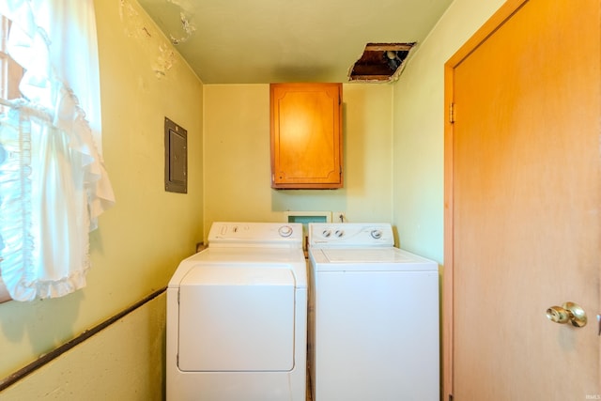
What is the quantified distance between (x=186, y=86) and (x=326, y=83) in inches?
42.7

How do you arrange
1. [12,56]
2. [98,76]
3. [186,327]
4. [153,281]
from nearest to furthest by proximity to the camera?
[12,56] → [98,76] → [186,327] → [153,281]

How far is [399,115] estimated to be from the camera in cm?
193

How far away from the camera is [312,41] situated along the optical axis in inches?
60.6

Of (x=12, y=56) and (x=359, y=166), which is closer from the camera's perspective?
(x=12, y=56)

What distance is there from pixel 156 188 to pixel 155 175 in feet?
0.26

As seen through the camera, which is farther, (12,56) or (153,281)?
(153,281)

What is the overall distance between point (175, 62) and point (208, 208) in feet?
3.77

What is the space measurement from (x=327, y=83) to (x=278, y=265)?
1.44 metres

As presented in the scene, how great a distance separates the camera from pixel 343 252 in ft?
5.15

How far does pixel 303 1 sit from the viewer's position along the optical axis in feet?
4.02

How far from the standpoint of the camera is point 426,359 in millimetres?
1226

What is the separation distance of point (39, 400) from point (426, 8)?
91.8 inches

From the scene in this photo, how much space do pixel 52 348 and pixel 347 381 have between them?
125 centimetres

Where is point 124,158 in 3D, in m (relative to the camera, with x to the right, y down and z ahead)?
(-0.87, -0.21, 1.15)

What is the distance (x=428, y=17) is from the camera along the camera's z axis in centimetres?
133

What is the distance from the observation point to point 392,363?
47.9 inches

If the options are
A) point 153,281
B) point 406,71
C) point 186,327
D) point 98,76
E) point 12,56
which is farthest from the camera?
point 406,71

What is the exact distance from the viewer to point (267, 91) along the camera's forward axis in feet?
6.99

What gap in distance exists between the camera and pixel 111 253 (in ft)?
3.46

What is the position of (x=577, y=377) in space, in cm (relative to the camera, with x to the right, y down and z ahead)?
(81, 52, 68)

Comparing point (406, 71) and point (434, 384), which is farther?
point (406, 71)

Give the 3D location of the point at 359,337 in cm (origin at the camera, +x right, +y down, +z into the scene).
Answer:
(31, 72, 121)
